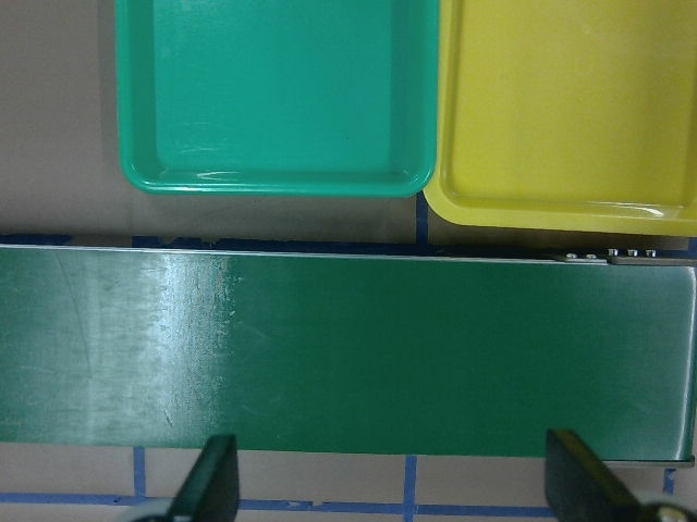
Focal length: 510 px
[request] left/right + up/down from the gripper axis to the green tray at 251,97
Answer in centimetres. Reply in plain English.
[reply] It's 9.4 centimetres left and 16.3 centimetres up.
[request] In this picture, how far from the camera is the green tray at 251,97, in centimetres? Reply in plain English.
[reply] Estimated at 41.4 centimetres.
